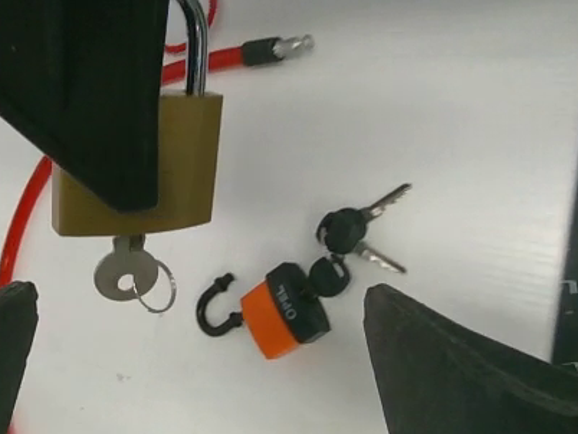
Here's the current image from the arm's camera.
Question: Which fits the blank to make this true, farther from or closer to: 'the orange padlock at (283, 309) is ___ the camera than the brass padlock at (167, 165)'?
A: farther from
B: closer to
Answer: A: farther from

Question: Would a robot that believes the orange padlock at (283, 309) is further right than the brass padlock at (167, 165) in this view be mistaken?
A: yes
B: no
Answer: B: no

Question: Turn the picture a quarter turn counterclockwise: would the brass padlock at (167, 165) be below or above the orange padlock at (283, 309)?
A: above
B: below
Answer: B: below

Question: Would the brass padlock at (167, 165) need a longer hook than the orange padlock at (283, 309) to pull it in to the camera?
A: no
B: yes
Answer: A: no

